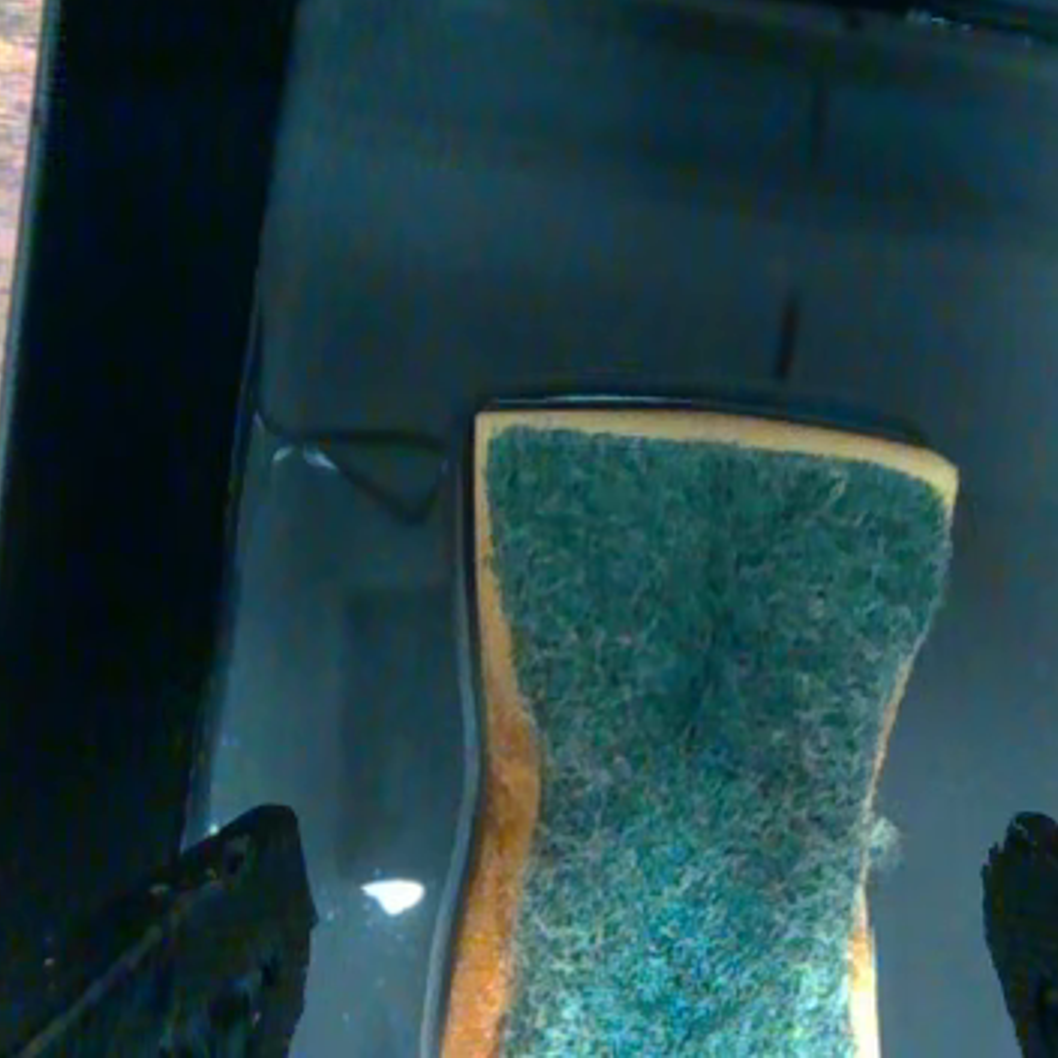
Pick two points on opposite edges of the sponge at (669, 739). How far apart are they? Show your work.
Real size ≈ 4.4 cm
Endpoints: (486, 730), (882, 750)
Apparent size = √((882 − 486)² + (750 − 730)²) = 397 px
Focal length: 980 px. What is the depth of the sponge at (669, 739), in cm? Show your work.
Distance = focal length × real size / apparent size = 980 × 4.4 / 397 = 10.9 cm
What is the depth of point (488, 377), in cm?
12.8
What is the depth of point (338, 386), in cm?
12.7
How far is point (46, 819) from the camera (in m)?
0.100
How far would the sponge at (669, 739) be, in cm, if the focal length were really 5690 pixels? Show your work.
Distance = focal length × real size / apparent size = 5690 × 4.4 / 397 = 63.1 cm
